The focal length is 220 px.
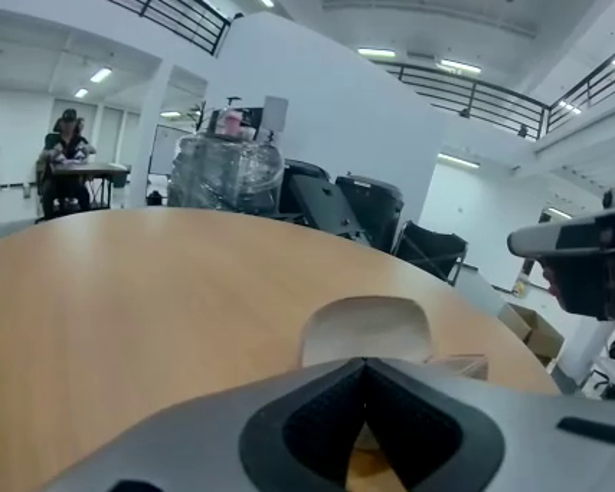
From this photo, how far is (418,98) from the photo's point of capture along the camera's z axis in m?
1.916

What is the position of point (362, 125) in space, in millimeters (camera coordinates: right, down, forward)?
(559, -1353, 2193)

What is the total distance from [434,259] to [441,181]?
365.5cm

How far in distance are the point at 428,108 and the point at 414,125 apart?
270 mm

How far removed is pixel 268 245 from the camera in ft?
1.743

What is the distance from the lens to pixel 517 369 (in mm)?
194

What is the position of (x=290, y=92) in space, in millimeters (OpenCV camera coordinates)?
(-296, -1934, 2486)

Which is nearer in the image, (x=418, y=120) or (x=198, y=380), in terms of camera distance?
(x=198, y=380)

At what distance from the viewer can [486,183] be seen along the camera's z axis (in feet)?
11.647

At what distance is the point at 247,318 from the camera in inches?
9.77

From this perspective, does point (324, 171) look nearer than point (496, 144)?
Yes

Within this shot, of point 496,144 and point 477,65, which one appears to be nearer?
point 496,144

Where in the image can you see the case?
[365,327]

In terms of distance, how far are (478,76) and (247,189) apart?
7.226 meters

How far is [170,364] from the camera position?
162mm

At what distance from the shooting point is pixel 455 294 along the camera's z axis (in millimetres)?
464

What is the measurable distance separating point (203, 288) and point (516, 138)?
4619 millimetres

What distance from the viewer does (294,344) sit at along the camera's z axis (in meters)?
0.221
